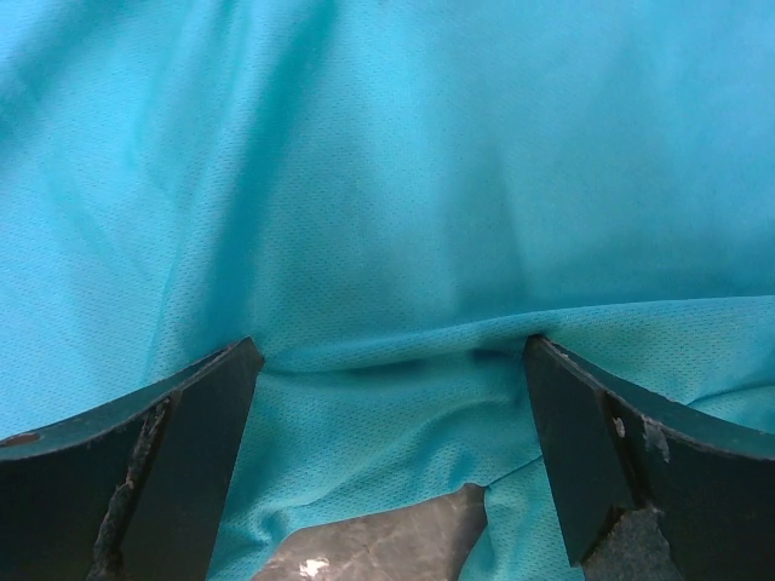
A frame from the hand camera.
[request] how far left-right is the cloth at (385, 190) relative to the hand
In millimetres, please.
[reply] 1 millimetre left
